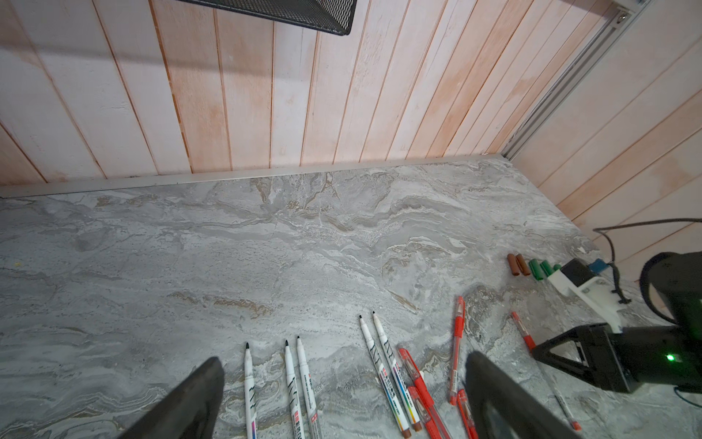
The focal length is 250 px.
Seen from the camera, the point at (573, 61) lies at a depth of 61.7 cm.
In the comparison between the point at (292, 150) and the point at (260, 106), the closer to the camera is the point at (260, 106).
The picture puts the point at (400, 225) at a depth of 46.3 cm.
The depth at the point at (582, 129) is 63.3 cm.
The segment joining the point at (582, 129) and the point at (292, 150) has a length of 73.7 cm.
